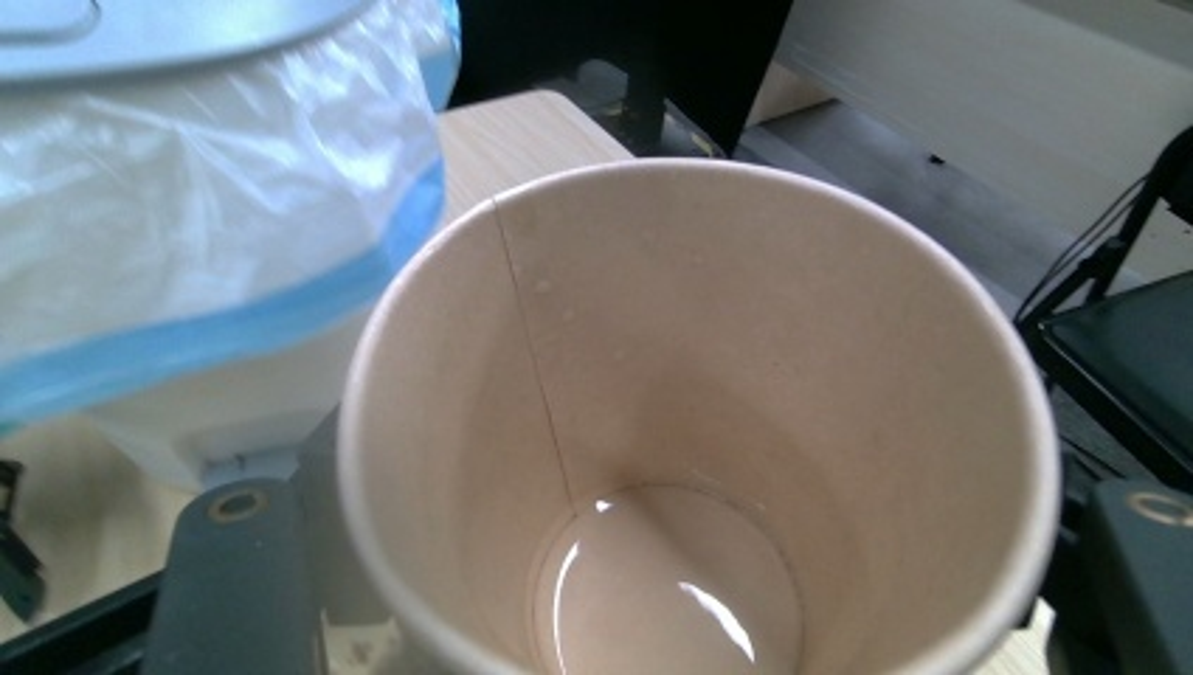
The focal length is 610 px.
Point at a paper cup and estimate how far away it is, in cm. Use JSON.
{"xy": [704, 423], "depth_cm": 15.8}
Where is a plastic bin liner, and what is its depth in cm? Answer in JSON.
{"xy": [181, 198], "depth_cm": 17.1}
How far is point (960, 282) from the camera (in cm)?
8.0
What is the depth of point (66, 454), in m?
0.339
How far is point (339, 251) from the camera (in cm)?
19.2
